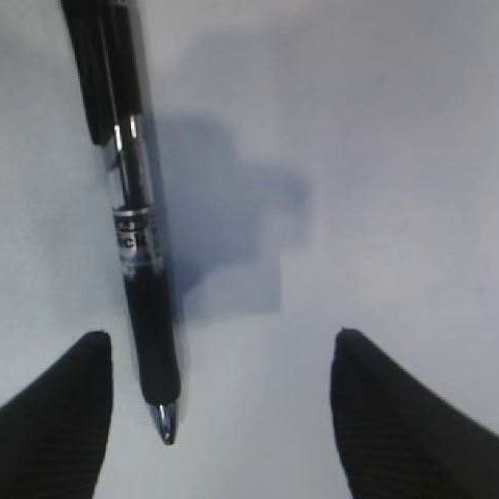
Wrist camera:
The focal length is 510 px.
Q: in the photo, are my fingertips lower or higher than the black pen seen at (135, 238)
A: lower
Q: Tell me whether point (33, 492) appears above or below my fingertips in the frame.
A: below
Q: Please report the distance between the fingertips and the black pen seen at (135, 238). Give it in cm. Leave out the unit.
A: 4.0
